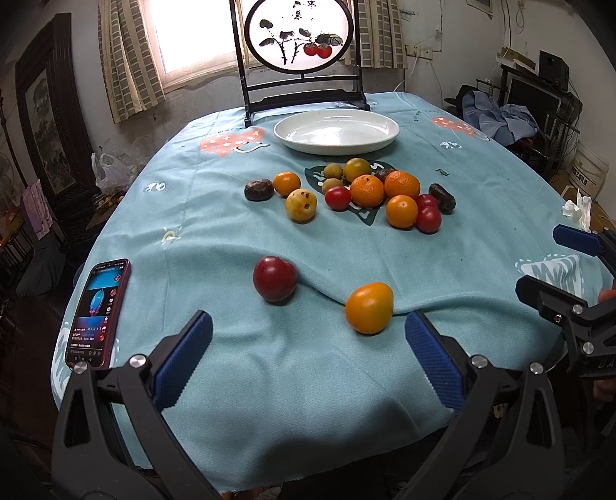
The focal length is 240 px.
Input: If you nudge a selection box from the glossy orange fruit at (366, 188) to the dark brown fruit at (260, 190) on this image using arrow keys, do you press left or right?
Output: left
Input: With x counting up from the image's left edge, would assigning the glossy orange fruit at (366, 188)'s x to the dark brown fruit at (260, 190) by mistake give an x that is too large or too small?
Output: too large
